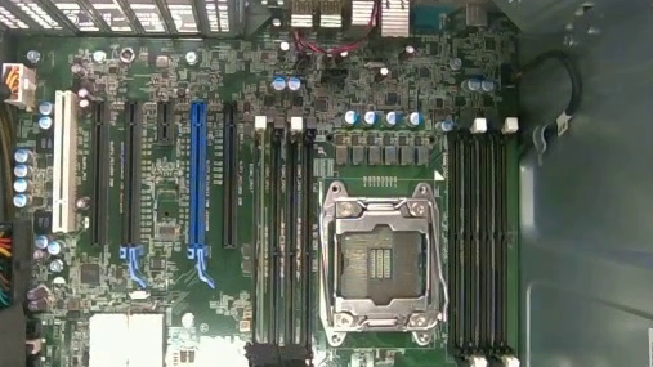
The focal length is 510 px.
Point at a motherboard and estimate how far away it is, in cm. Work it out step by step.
Pixel: (226, 195)
Edges: (36, 240), (515, 230)
Size in pixels = √((515 − 36)² + (240 − 230)²) = 479 px
Physical size ≈ 30.5 cm
Depth = focal length × physical size / size in pixels = 510 × 30.5 / 479 = 32.5 cm
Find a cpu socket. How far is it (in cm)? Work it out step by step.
Pixel: (380, 269)
Edges: (383, 198), (383, 330)
Size in pixels = 330 − 198 = 132 px
Physical size ≈ 8.3 cm
Depth = focal length × physical size / size in pixels = 510 × 8.3 / 132 = 32.1 cm
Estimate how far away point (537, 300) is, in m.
0.31
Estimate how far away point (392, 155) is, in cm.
32.3
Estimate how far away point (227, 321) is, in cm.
32.1
